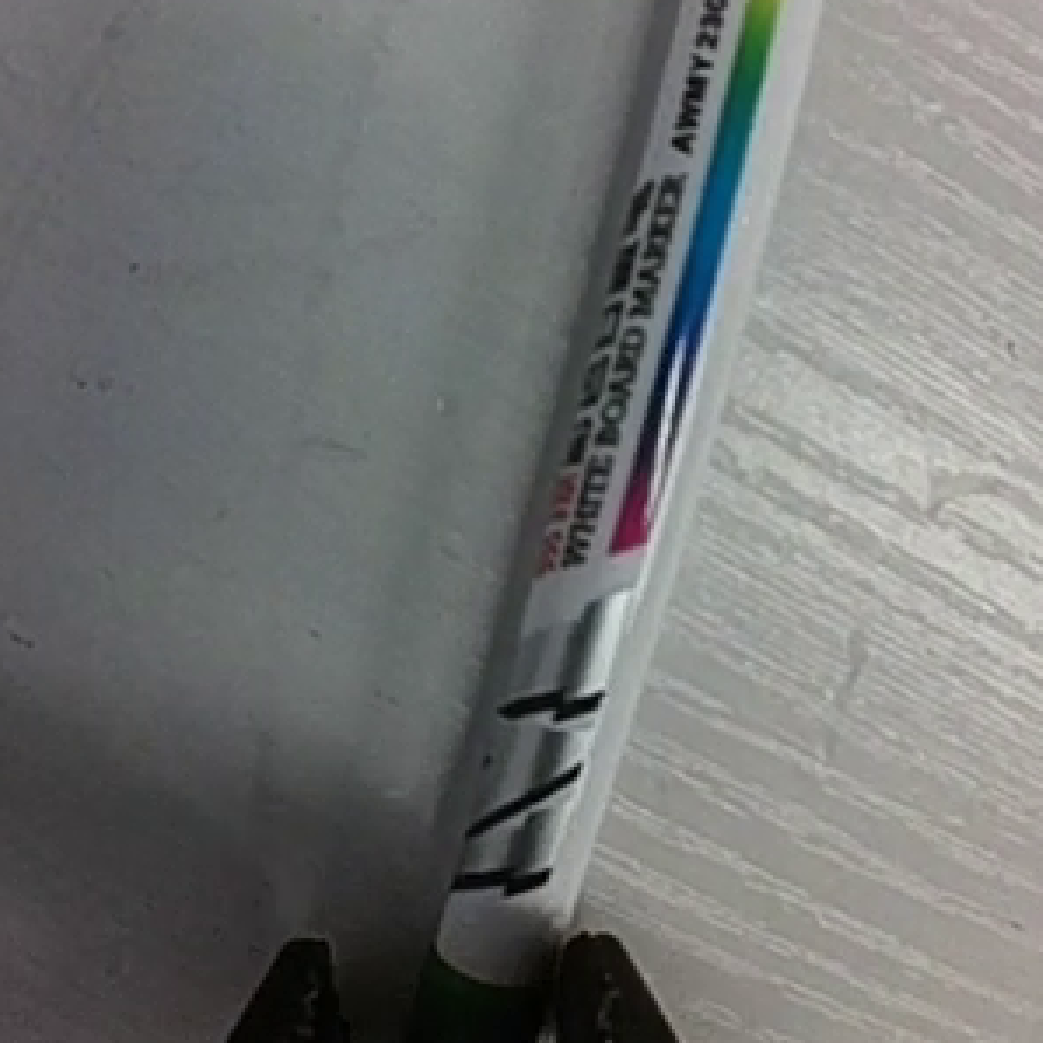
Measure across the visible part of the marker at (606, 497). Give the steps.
True size ≈ 1.1 cm
Edges: (552, 484), (684, 518)
Size in the image = √((684 - 552)² + (518 - 484)²) = 136 px
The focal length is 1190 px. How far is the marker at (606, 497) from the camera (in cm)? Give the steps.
Depth = focal length × true size / size in the image = 1190 × 1.1 / 136 = 9.6 cm
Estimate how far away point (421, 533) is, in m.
0.094
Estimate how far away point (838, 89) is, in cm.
9.2
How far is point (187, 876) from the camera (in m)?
0.096
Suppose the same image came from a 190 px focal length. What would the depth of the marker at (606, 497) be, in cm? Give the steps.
Depth = focal length × true size / size in the image = 190 × 1.1 / 136 = 1.5 cm
